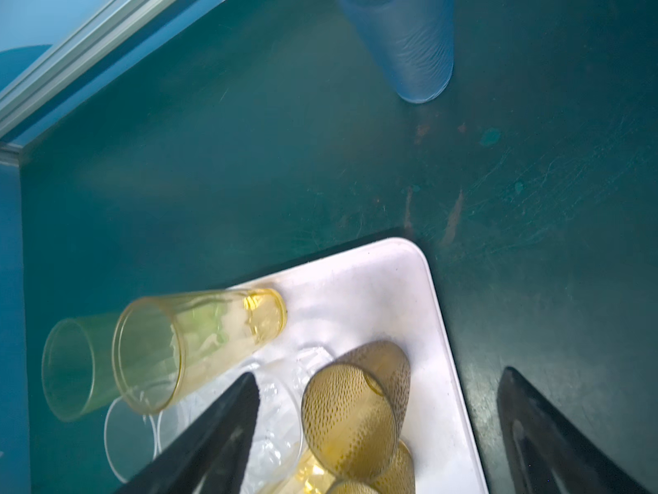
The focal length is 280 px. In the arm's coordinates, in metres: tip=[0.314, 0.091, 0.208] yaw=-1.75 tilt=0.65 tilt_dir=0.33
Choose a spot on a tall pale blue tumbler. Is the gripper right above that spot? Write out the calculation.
Tall pale blue tumbler: pixel (406, 29)
Where the gripper would land: (438, 309)
Offset right in the picture ≈ -0.004 m
Offset up in the picture ≈ 0.186 m
Picture right, in the arm's axes = (cos(yaw), sin(yaw)) = (cos(-1.75), sin(-1.75)) = (-0.178, -0.984)
Picture up, in the arm's axes = (-sin(yaw), cos(yaw)) = (0.984, -0.178)
Move = offset right × picture right + offset up × picture up = -0.004 × (-0.178, -0.984) + 0.186 × (0.984, -0.178) = (0.184, -0.029) m
Target = tip + move = (0.314, 0.091) + (0.184, -0.029) = (0.498, 0.062) m
Length of the move = √(0.184² + (-0.029)²) = 0.186 m
Lined up (within 0.02 m)? 0.186 ≥ 0.02, so no
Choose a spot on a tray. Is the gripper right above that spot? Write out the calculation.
Tray: pixel (360, 295)
Where the gripper would land: (438, 309)
Offset right in the picture ≈ -0.085 m
Offset up in the picture ≈ 0.008 m
Picture right, in the arm's axes = (cos(yaw), sin(yaw)) = (cos(-1.75), sin(-1.75)) = (-0.178, -0.984)
Picture up, in the arm's axes = (-sin(yaw), cos(yaw)) = (0.984, -0.178)
Move = offset right × picture right + offset up × picture up = -0.085 × (-0.178, -0.984) + 0.008 × (0.984, -0.178) = (0.023, 0.082) m
Target = tip + move = (0.314, 0.091) + (0.023, 0.082) = (0.337, 0.173) m
Length of the move = √(0.023² + 0.082²) = 0.085 m
Lined up (within 0.02 m)? 0.085 ≥ 0.02, so no
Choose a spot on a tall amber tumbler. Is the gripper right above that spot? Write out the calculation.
Tall amber tumbler: pixel (354, 402)
Where the gripper would land: (438, 309)
Offset right in the picture ≈ -0.076 m
Offset up in the picture ≈ -0.082 m
Picture right, in the arm's axes = (cos(yaw), sin(yaw)) = (cos(-1.75), sin(-1.75)) = (-0.178, -0.984)
Picture up, in the arm's axes = (-sin(yaw), cos(yaw)) = (0.984, -0.178)
Move = offset right × picture right + offset up × picture up = -0.076 × (-0.178, -0.984) + (-0.082) × (0.984, -0.178) = (-0.067, 0.089) m
Target = tip + move = (0.314, 0.091) + (-0.067, 0.089) = (0.247, 0.180) m
Length of the move = √((-0.067)² + 0.089²) = 0.111 m
Lined up (within 0.02 m)? 0.111 ≥ 0.02, so no
